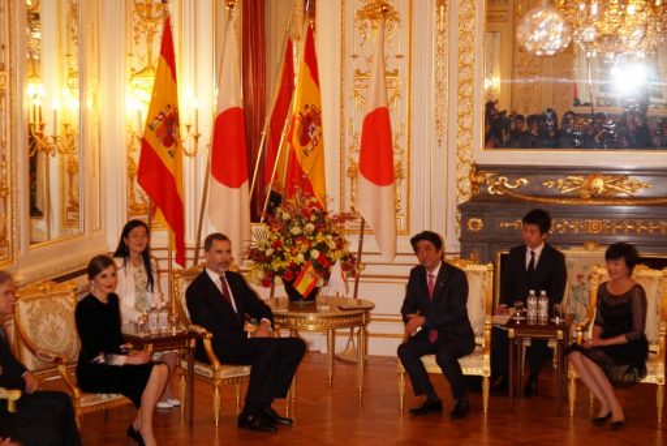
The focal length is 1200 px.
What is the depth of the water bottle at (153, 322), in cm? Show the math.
Opposite edges: (153, 308), (152, 333)
Real size ≈ 15.5 cm
Apparent size = √((153 - 152)² + (333 - 308)²) = 25 px
Distance = focal length · real size / apparent size = 1200 · 15.5 / 25 = 744.0 cm
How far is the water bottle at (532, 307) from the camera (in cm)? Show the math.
Opposite edges: (531, 289), (531, 324)
Real size ≈ 23.0 cm
Apparent size = 324 - 289 = 35 px
Distance = focal length · real size / apparent size = 1200 · 23.0 / 35 = 788.6 cm
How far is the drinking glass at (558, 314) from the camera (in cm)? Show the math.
Opposite edges: (557, 304), (557, 325)
Real size ≈ 13.9 cm
Apparent size = 325 - 304 = 21 px
Distance = focal length · real size / apparent size = 1200 · 13.9 / 21 = 794.3 cm
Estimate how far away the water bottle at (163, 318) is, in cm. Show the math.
Opposite edges: (163, 304), (163, 333)
Real size ≈ 17.2 cm
Apparent size = 333 - 304 = 29 px
Distance = focal length · real size / apparent size = 1200 · 17.2 / 29 = 711.7 cm
